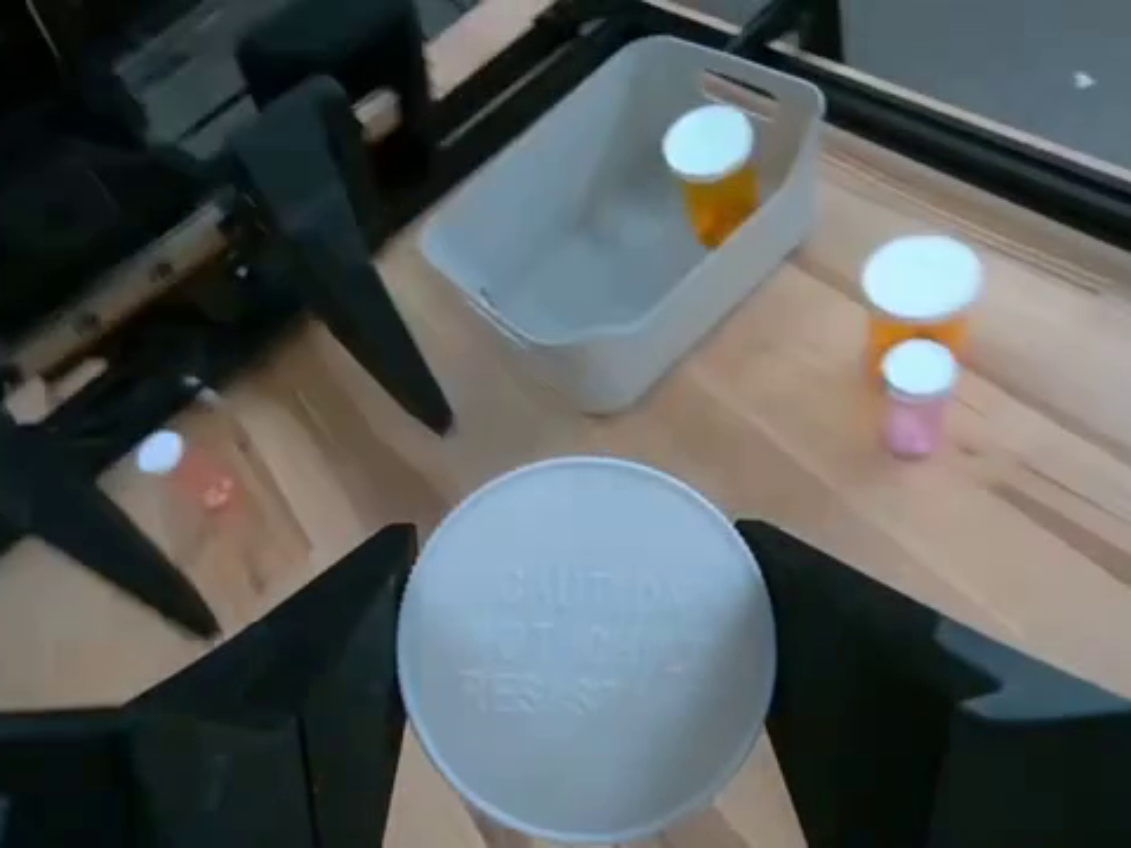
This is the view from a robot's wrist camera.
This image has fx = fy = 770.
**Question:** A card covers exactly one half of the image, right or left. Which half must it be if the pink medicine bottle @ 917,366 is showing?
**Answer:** left

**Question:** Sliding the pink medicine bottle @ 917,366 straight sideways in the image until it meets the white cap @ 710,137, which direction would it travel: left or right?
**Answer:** left

